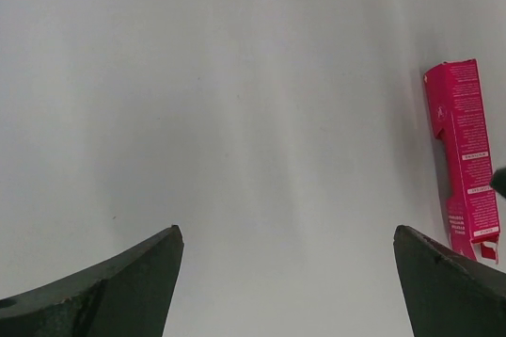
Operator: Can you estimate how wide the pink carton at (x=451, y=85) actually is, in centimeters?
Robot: My estimate is 3.6 cm.
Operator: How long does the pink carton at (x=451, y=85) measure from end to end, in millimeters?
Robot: Looks like 168 mm.
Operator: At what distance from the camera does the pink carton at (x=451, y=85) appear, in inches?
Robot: About 12.2 in.
